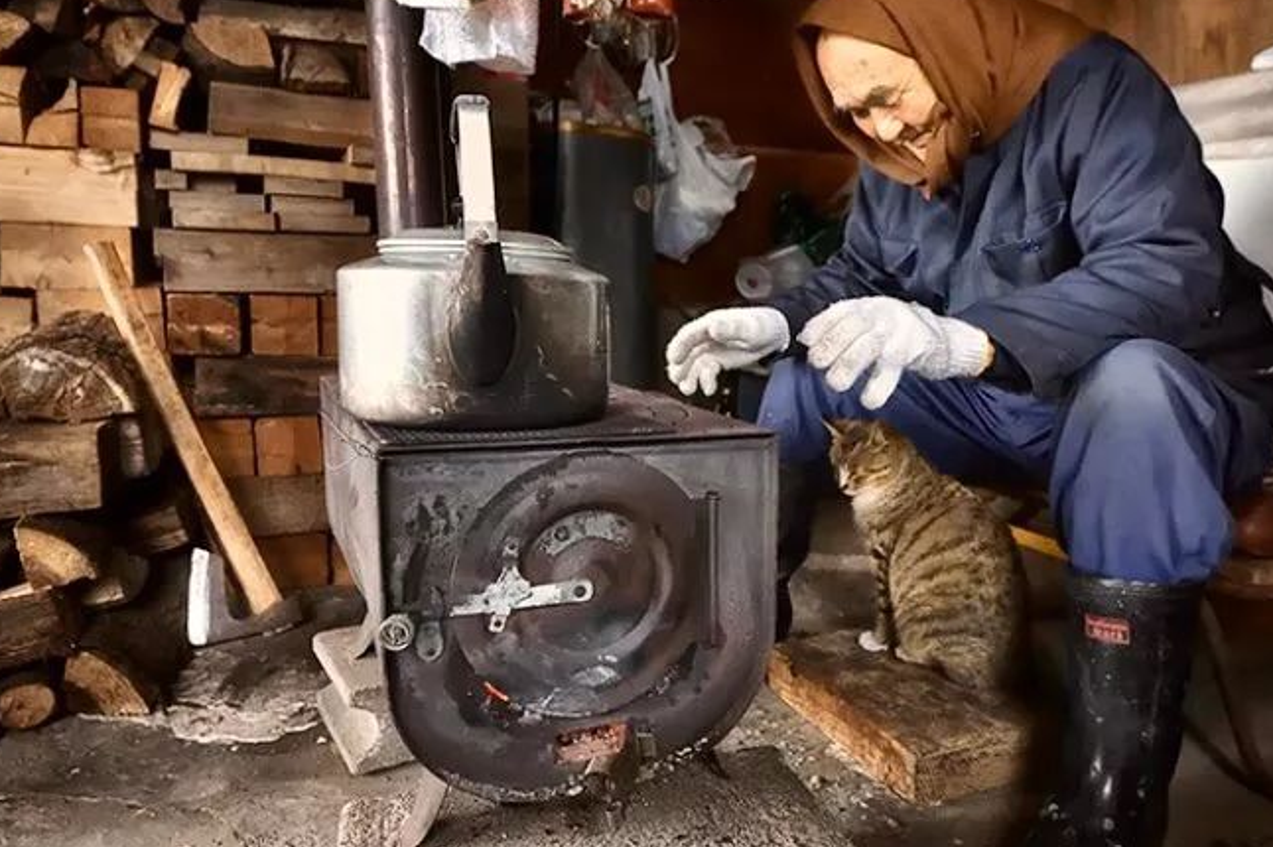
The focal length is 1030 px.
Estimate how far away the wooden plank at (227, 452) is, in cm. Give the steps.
Edges: (230, 418), (230, 479)
Real span ≈ 16.4 cm
Apparent span = 479 - 418 = 61 px
Distance from the camera = focal length × real span / apparent span = 1030 × 16.4 / 61 = 276.9 cm
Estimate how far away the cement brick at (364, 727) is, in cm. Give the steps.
Edges: (330, 683), (378, 772)
Real span ≈ 20.3 cm
Apparent span = √((378 - 330)² + (772 - 683)²) = 101 px
Distance from the camera = focal length × real span / apparent span = 1030 × 20.3 / 101 = 207.0 cm
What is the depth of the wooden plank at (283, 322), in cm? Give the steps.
Edges: (248, 326), (319, 326)
Real span ≈ 19.4 cm
Apparent span = 319 - 248 = 71 px
Distance from the camera = focal length × real span / apparent span = 1030 × 19.4 / 71 = 281.4 cm
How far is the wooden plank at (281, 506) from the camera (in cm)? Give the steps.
Edges: (236, 502), (325, 495)
Real span ≈ 24.9 cm
Apparent span = √((325 - 236)² + (502 - 495)²) = 89 px
Distance from the camera = focal length × real span / apparent span = 1030 × 24.9 / 89 = 288.2 cm
